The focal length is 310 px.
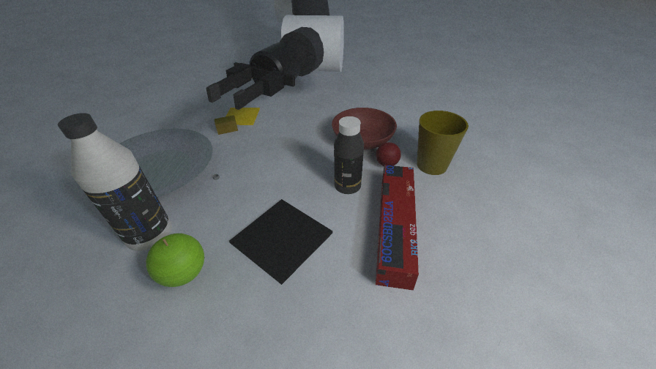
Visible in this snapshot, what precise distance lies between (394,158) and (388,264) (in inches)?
8.39

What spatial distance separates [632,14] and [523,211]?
1.294 m

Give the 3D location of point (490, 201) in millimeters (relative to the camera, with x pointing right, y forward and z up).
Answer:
(251, 482, -27)

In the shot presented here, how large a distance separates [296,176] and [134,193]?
240 mm

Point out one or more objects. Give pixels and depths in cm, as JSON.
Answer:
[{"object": "bottle", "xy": [115, 184], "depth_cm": 35.3}, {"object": "box", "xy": [397, 230], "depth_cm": 39.8}, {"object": "bowl", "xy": [370, 125], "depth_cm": 62.8}, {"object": "cup", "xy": [438, 145], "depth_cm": 47.9}]

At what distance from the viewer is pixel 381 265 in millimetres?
361

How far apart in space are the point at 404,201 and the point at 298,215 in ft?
0.509

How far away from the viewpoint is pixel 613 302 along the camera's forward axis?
36.2cm

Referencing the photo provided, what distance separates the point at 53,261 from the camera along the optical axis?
0.418m

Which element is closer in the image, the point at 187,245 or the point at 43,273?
the point at 187,245

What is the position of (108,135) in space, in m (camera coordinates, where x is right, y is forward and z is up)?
(-0.451, 0.639, 0.102)

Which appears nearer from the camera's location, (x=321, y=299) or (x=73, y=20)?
(x=321, y=299)

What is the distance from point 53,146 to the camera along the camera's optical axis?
61.3 cm

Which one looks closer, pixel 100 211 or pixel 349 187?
pixel 100 211

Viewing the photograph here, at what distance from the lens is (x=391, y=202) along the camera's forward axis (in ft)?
1.422

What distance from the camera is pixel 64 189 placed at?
1.713ft

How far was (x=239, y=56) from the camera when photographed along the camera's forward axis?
93.7cm

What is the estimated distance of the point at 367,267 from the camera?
0.402 meters
